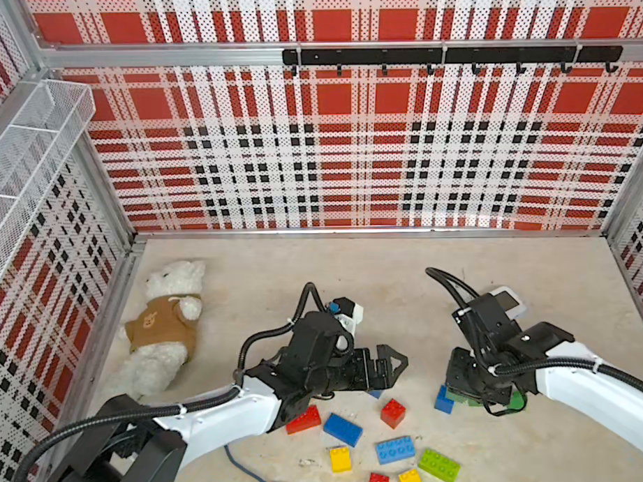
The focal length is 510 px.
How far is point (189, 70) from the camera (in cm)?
95.4
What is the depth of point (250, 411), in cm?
59.4
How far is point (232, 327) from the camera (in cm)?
108.3
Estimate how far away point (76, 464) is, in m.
0.468
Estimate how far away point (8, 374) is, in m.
0.853
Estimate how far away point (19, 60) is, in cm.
88.9
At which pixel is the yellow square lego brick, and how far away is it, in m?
(341, 458), 0.872 m
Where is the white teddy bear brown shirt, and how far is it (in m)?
(160, 341), 0.951 m
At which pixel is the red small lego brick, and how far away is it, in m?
(392, 412), 0.905 m
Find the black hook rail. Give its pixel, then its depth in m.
(565, 57), 0.909 m
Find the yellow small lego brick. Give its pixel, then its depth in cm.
(410, 481), 85.2 cm
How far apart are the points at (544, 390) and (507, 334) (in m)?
0.106
